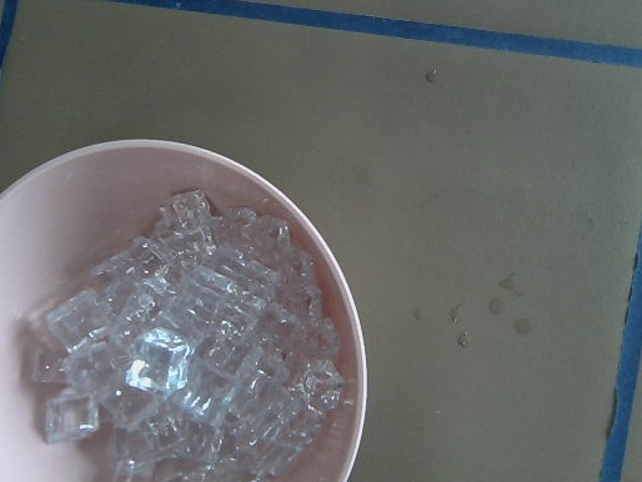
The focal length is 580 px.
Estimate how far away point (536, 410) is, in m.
0.316
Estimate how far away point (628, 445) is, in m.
0.309
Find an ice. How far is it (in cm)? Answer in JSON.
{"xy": [73, 413], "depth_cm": 30.8}
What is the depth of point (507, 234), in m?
0.322
